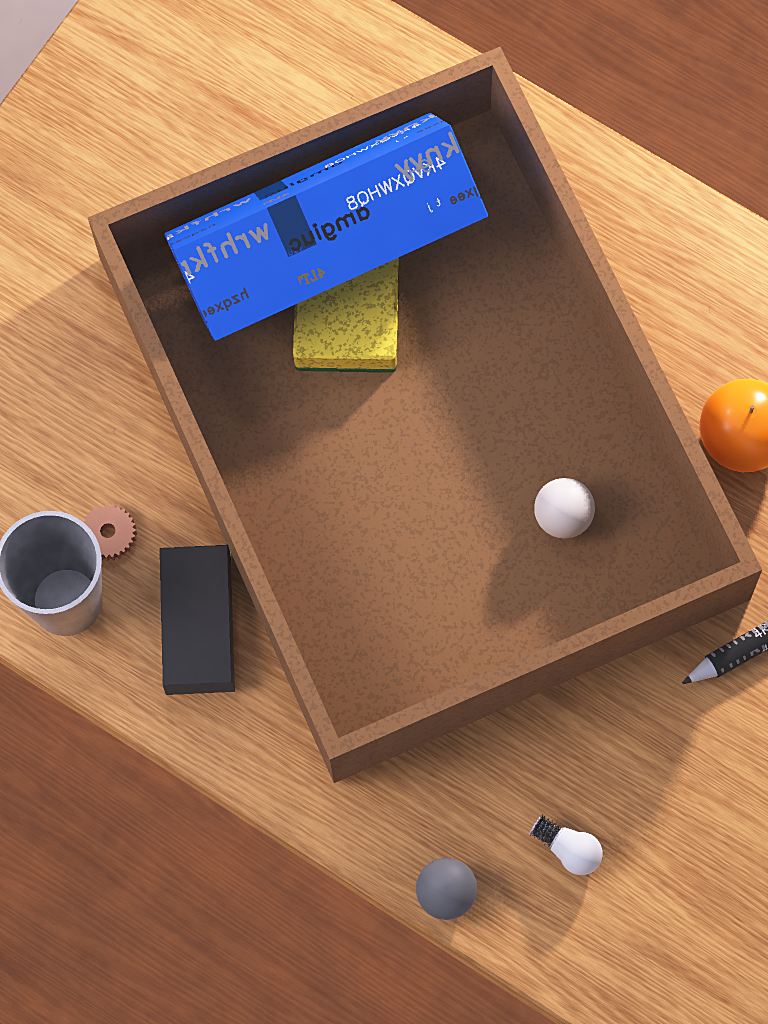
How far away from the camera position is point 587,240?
1.923m

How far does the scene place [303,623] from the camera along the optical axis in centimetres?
192.6

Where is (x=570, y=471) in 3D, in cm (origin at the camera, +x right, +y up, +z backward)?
(12.5, 2.7, -195.3)

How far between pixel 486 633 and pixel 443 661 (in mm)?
34

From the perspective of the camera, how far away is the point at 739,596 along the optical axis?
190.2cm

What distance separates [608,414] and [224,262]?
28.1cm

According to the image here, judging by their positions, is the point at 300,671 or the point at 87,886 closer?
the point at 300,671

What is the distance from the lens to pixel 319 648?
1.921m

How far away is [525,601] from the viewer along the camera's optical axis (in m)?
1.927

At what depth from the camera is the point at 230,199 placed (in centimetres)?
197.9

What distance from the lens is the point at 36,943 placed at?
2693 millimetres

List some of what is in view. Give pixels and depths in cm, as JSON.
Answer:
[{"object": "bulb", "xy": [569, 846], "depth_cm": 185.8}, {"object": "box", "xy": [326, 224], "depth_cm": 189.5}]

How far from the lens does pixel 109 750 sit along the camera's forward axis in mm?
2744

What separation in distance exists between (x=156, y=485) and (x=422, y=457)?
0.588 feet

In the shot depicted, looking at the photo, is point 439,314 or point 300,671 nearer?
point 300,671

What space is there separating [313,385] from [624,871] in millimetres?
387

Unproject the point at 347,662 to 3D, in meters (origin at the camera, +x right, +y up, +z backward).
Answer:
(-0.024, -0.099, -1.918)

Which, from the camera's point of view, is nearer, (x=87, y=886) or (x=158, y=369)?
(x=158, y=369)
